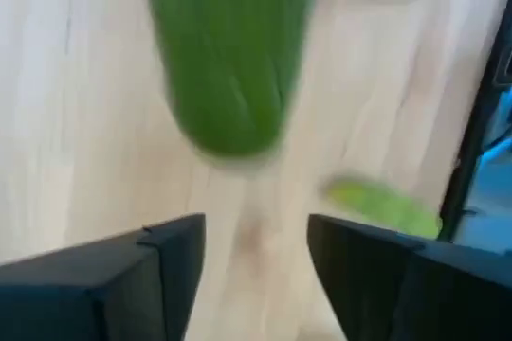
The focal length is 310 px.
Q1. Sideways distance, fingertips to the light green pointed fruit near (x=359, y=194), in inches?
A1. 4.4 inches right

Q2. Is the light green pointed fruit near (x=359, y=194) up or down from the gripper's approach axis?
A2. down

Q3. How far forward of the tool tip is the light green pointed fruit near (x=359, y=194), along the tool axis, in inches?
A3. 6.6 inches

